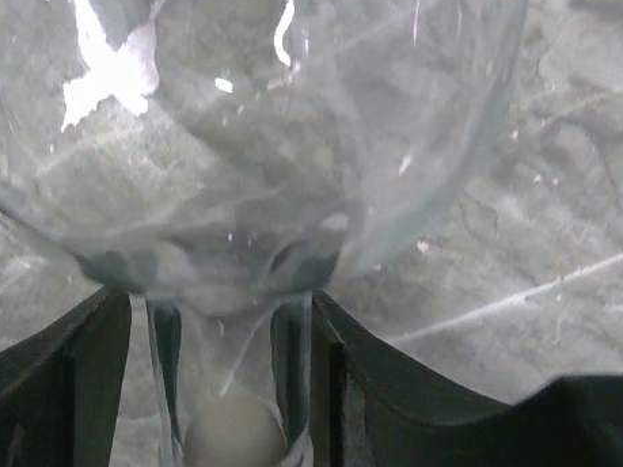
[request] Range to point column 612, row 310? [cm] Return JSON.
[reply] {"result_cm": 16.4}
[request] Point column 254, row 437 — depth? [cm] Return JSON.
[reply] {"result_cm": 15.4}
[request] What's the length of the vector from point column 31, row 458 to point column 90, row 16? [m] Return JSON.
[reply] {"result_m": 0.103}
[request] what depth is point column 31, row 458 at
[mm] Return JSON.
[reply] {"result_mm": 76}
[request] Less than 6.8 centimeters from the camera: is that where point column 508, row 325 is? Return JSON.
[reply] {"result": false}
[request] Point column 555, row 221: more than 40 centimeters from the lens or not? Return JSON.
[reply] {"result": false}
